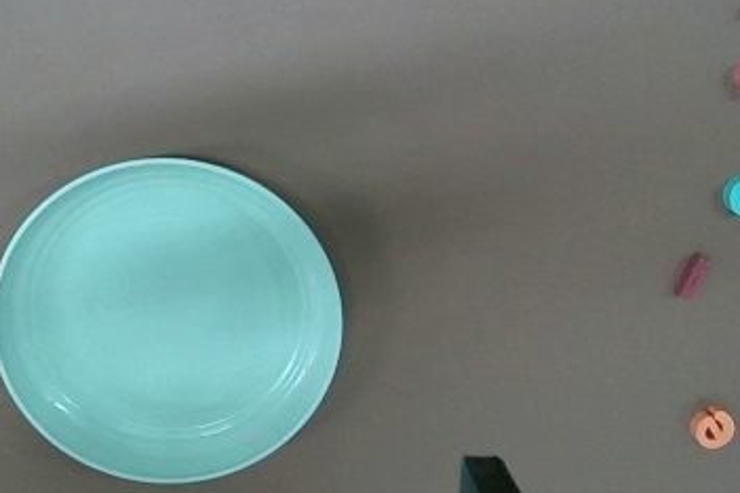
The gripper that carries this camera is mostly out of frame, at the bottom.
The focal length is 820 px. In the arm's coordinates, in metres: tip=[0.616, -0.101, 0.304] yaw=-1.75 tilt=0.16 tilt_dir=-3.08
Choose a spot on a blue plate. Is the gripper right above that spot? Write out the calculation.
Blue plate: pixel (167, 304)
Spot straight below the gripper: (233, 144)
Offset right in the image ≈ -0.042 m
Offset up in the image ≈ -0.093 m
Image right, in the arm's axes = (cos(yaw), sin(yaw)) = (cos(-1.75), sin(-1.75)) = (-0.178, -0.984)
Image up, in the arm's axes = (-sin(yaw), cos(yaw)) = (0.984, -0.178)
Move = offset right · image right + offset up · image up = -0.042 · (-0.178, -0.984) + (-0.093) · (0.984, -0.178) = (-0.084, 0.058) m
New position = tip + move = (0.616, -0.101) + (-0.084, 0.058) = (0.532, -0.043) m
Length of the move = √((-0.084)² + 0.058²) = 0.102 m
Lined up (within 0.02 m)? 0.102 ≥ 0.02, so no
